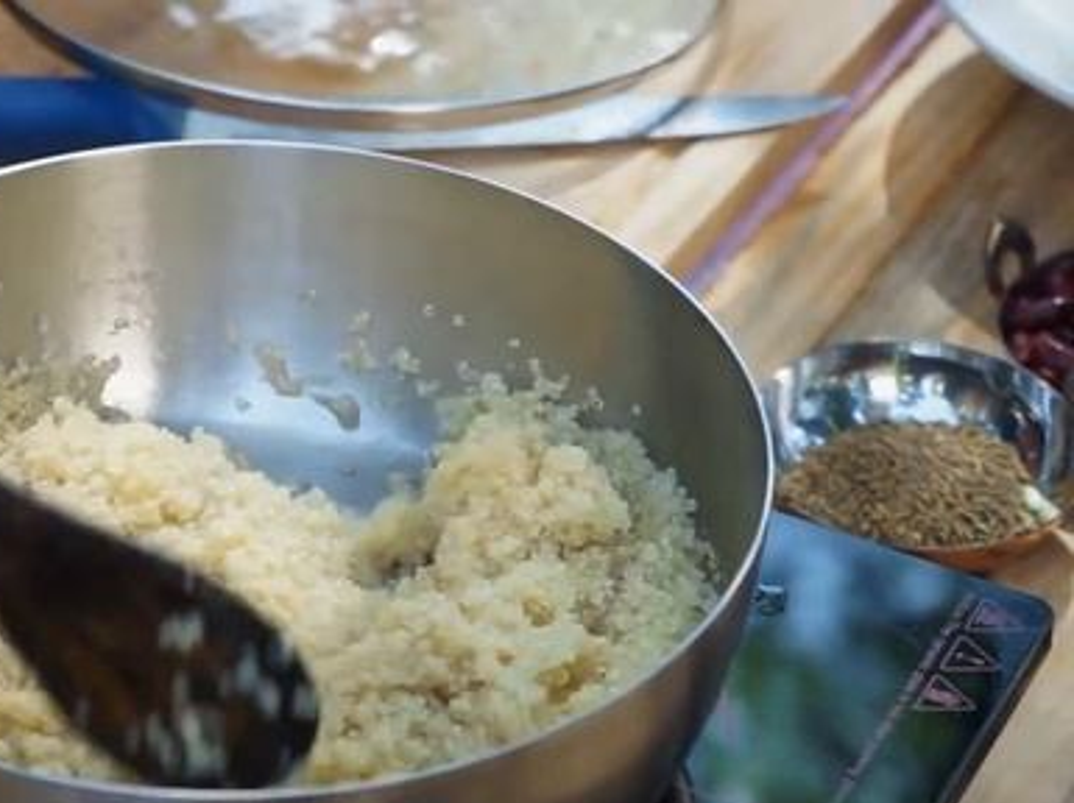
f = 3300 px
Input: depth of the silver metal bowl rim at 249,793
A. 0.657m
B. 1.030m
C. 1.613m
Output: A
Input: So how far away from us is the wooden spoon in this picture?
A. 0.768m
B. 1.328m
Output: A
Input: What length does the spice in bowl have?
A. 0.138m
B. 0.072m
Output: B
